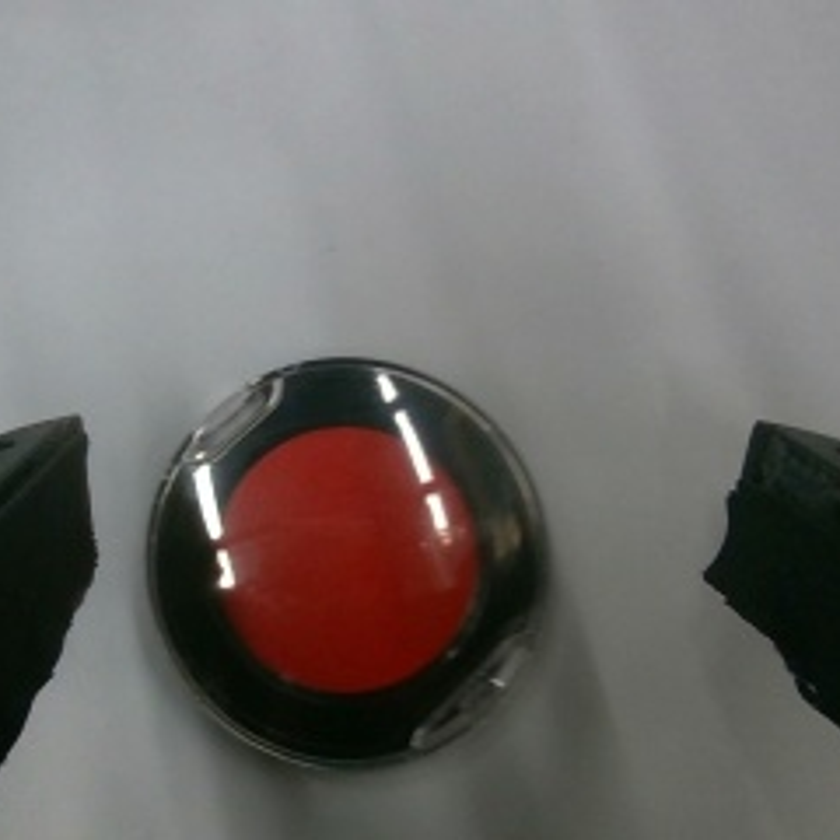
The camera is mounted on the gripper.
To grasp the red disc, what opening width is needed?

roughly 38 mm

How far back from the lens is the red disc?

roughly 118 mm

